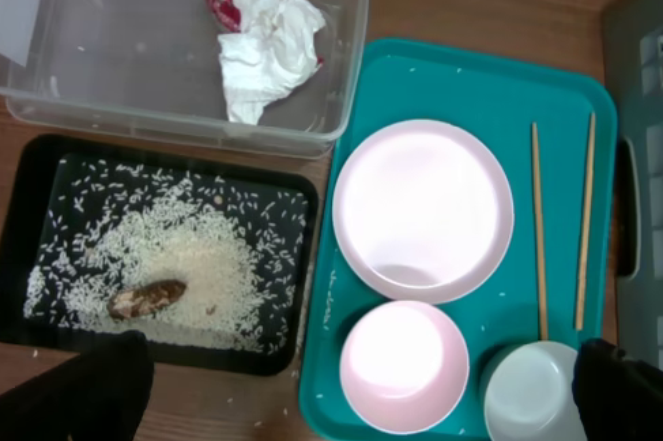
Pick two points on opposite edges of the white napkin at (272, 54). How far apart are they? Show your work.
True span: about 9.4 cm
Opposite edges: (219, 42), (319, 65)
Apparent span = sqrt((319 - 219)^2 + (65 - 42)^2) = 103 px
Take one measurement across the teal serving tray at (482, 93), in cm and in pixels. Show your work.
True span: about 30.6 cm
Opposite edges: (321, 234), (605, 268)
Apparent span = sqrt((605 - 321)^2 + (268 - 234)^2) = 286 px
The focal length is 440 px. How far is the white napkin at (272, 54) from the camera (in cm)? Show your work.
Depth = focal length * true span / apparent span = 440 * 9.4 / 103 = 40.2 cm
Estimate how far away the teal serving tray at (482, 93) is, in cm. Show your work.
Depth = focal length * true span / apparent span = 440 * 30.6 / 286 = 47.1 cm
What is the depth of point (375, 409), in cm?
41.9
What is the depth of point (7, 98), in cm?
37.9
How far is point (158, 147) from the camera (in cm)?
44.2
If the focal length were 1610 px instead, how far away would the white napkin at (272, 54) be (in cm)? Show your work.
Depth = focal length * true span / apparent span = 1610 * 9.4 / 103 = 146.9 cm
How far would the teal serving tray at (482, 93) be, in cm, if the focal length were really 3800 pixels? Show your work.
Depth = focal length * true span / apparent span = 3800 * 30.6 / 286 = 406.6 cm
